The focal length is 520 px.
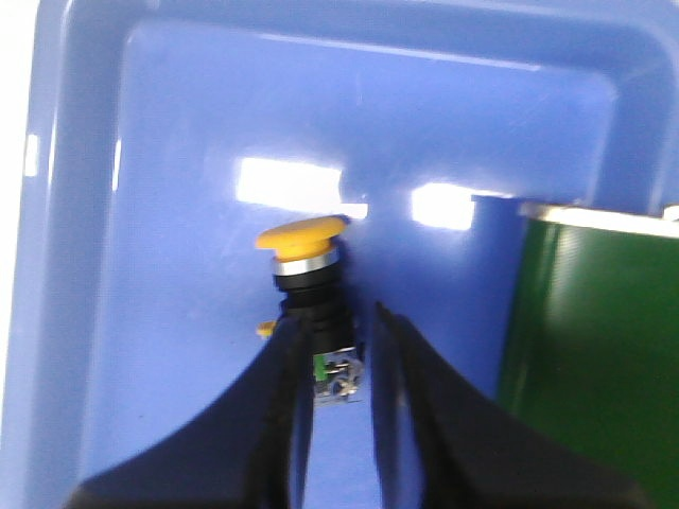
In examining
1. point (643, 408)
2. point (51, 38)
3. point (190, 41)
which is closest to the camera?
point (643, 408)

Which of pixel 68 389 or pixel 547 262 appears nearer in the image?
pixel 547 262

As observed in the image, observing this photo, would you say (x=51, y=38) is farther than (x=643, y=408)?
Yes

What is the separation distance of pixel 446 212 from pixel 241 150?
8.5 centimetres

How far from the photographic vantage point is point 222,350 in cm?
22.3

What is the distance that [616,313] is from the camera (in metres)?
0.155

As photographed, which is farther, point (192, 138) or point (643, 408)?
point (192, 138)

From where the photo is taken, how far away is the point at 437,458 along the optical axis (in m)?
0.061

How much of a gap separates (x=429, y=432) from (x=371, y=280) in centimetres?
14.3

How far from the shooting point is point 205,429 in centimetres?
6.9

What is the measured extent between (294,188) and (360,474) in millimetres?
123

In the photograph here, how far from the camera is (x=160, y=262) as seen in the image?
0.220 m

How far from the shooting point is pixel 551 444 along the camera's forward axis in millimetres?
65

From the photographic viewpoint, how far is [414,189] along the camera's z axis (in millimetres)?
206

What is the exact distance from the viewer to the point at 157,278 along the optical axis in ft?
0.725

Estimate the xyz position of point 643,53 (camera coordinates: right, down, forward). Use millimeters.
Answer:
(103, -61, 179)

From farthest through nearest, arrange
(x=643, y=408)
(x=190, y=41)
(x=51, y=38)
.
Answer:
(x=190, y=41) → (x=51, y=38) → (x=643, y=408)

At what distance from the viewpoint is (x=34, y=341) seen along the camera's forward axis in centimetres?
19.7

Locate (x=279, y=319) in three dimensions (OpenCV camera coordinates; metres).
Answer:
(-0.022, 0.031, 0.189)

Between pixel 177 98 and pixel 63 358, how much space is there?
0.114 meters

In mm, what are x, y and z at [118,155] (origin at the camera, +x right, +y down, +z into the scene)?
(-90, -32, 214)

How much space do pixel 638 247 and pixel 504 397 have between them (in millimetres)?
63

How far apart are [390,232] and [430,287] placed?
27 mm
